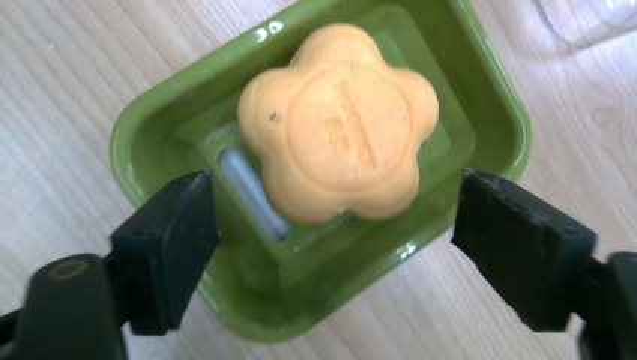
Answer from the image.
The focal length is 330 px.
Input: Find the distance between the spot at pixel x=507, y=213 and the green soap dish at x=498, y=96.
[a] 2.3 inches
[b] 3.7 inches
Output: [a]
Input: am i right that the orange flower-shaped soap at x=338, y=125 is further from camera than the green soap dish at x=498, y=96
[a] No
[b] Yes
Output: [a]
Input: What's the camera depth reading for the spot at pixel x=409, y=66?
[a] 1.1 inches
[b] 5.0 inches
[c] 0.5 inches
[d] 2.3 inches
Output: [b]
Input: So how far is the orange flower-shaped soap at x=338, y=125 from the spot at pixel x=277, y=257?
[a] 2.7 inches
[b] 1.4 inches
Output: [a]
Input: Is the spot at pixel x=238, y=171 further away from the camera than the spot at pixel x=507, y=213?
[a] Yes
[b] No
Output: [a]
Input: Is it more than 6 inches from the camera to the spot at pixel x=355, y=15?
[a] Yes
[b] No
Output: [b]
